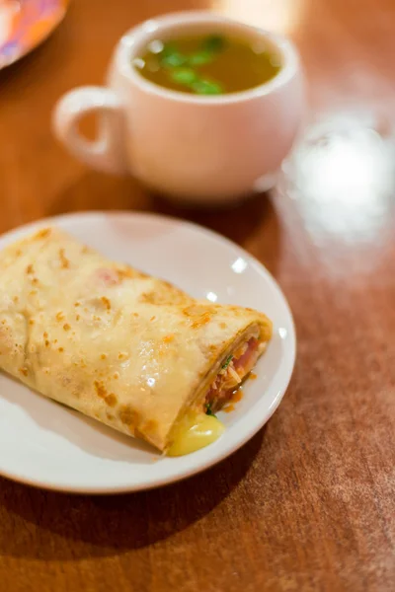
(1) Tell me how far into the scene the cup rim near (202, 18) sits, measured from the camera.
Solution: That's 46.6 centimeters.
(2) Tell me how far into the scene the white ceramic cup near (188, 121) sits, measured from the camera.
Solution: That's 41.7 centimeters.
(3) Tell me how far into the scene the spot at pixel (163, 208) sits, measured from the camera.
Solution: That's 48.0 centimeters.
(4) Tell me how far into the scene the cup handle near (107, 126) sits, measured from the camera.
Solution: That's 44.0 centimeters.
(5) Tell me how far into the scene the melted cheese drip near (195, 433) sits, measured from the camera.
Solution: That's 35.2 centimeters.
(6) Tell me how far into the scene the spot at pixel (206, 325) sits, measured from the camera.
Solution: That's 36.8 centimeters.
